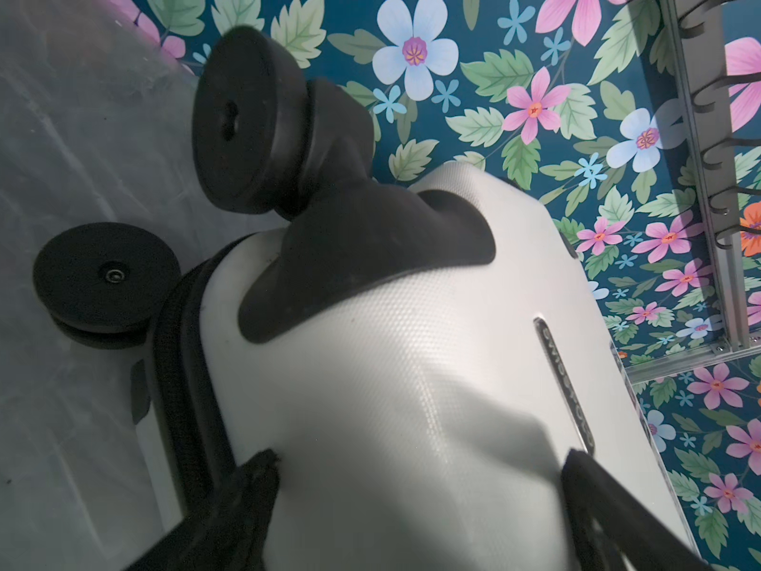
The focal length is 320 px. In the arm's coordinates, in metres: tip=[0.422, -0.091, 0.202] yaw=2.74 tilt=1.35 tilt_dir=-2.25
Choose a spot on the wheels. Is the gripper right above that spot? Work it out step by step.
Wheels: at (242, 118)
Spot straight below the gripper: (421, 473)
Offset right in the image ~ -0.085 m
Offset up in the image ~ 0.082 m
Image right, in the arm's axes = (cos(yaw), sin(yaw)) = (cos(2.74), sin(2.74)) = (-0.920, 0.391)
Image up, in the arm's axes = (-sin(yaw), cos(yaw)) = (-0.391, -0.920)
Move = offset right * image right + offset up * image up = -0.085 * (-0.920, 0.391) + 0.082 * (-0.391, -0.920) = (0.046, -0.109) m
Goal = tip + move = (0.422, -0.091) + (0.046, -0.109) = (0.468, -0.200) m
Length of the move = sqrt(0.046**2 + (-0.109)**2) = 0.118 m
Lined up (within 0.02 m)? 0.118 >= 0.02, so no
